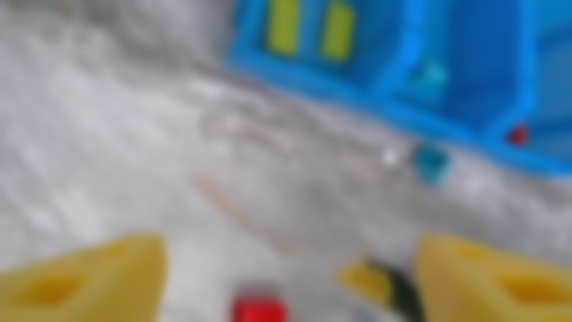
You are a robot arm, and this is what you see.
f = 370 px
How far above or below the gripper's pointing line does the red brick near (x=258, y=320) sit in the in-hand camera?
226mm down
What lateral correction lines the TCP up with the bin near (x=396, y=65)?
98mm to the right
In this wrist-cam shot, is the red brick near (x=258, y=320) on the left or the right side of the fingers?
Left
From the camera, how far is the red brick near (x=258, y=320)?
318mm
